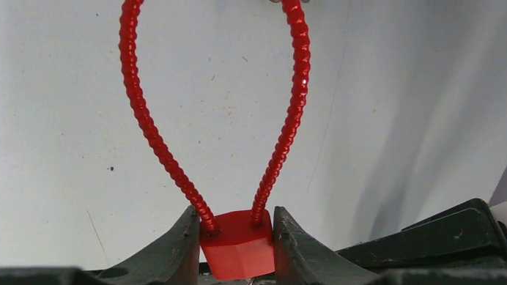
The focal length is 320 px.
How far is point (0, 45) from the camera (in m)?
0.238
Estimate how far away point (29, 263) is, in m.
0.312
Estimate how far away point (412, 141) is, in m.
0.451
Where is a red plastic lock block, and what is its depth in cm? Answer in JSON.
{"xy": [238, 250], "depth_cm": 13.6}
